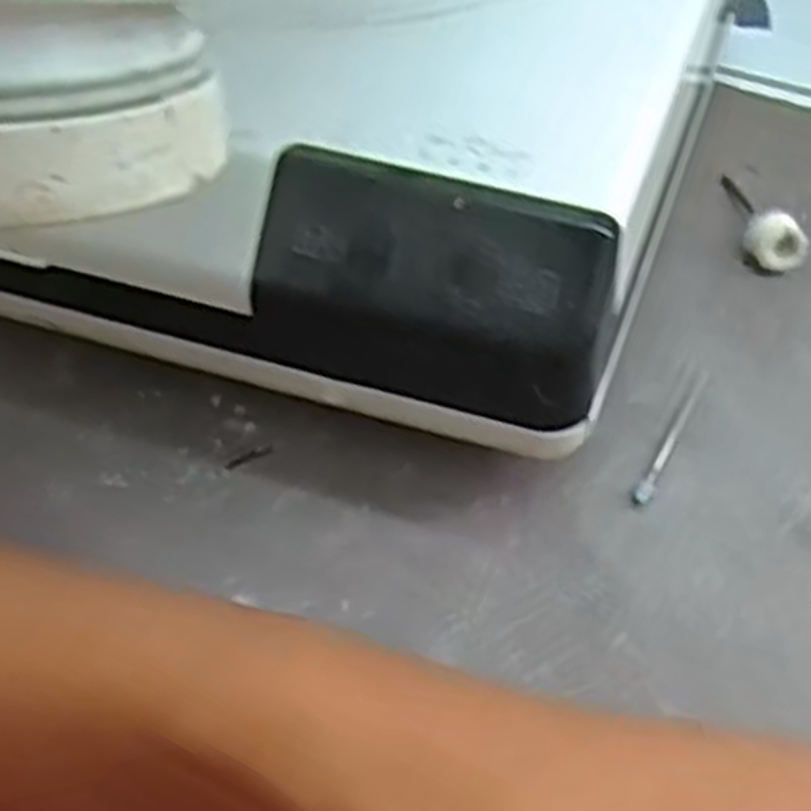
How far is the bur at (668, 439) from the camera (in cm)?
27.5
